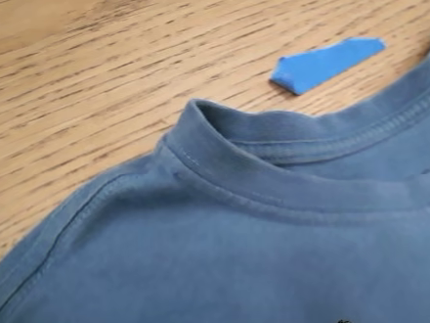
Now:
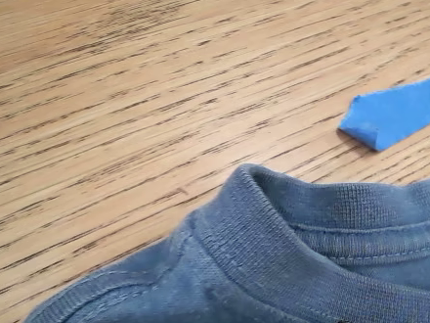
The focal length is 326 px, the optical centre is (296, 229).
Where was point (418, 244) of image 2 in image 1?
[322, 151]
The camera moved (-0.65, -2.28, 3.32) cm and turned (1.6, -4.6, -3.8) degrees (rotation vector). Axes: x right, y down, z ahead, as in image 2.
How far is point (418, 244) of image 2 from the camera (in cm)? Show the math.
In image 1: (322, 151)
Lens distortion: small
With the camera's turn undone = (322, 151) rotated by (-1.6, 4.6, 3.8) degrees = (353, 163)
Disparity in y = 163 − 244 = -81 px
Pixels from centre = 163 − 229 = -66 px
Depth = (focal length × move down − pixels from centre × move ahead) / disparity = (326 × (-2.28) − (-66) × 3.32) / (-81) = (-743.28 − (-219.12)) / (-81) = -524.16 / (-81) = 6.5 cm
